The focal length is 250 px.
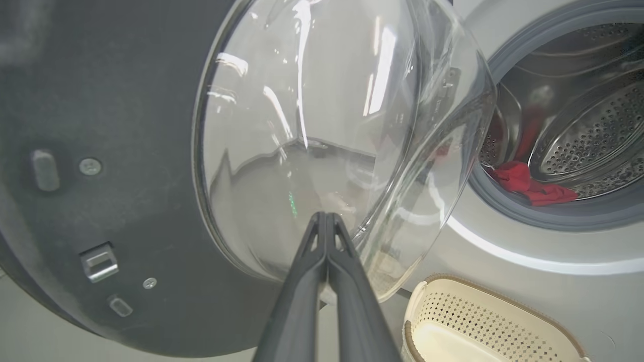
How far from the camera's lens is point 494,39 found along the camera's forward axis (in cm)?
31.7

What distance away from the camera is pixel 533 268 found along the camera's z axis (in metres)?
0.40

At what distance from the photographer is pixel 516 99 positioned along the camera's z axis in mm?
601

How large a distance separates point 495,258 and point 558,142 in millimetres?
358

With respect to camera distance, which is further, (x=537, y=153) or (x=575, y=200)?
(x=537, y=153)

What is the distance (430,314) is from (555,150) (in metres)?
0.49

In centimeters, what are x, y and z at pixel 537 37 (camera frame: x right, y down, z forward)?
(27.0, -17.7, 29.3)

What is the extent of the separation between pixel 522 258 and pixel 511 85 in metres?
0.43

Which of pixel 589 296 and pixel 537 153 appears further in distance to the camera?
pixel 537 153

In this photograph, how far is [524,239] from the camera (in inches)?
16.12

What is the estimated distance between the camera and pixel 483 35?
1.049ft

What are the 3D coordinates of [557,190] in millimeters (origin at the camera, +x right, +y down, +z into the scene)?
(401, 22, 405)

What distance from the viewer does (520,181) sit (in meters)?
0.43

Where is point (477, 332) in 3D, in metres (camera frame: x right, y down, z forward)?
(0.312, 0.315, 0.483)

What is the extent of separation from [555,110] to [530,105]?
0.06 metres

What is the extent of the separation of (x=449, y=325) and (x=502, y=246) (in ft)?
0.69

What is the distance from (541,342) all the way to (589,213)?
0.817ft

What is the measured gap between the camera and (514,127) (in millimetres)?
618

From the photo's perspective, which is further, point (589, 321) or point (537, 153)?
point (537, 153)

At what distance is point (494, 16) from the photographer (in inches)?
12.01

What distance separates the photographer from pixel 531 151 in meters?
0.60
